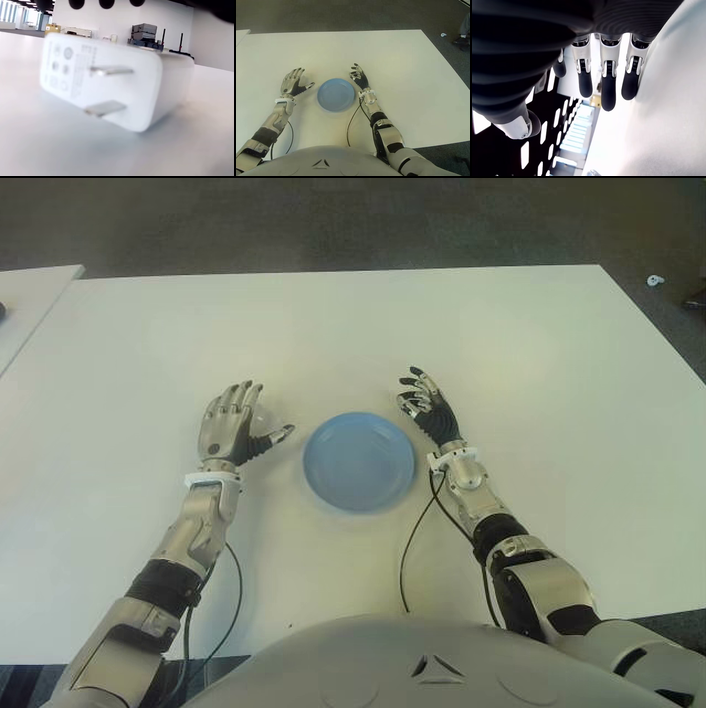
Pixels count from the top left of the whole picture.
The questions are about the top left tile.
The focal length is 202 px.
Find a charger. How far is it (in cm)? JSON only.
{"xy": [111, 84], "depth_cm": 7.0}
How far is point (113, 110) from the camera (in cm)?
6.1
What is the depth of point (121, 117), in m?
0.07
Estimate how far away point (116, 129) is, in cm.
6.9
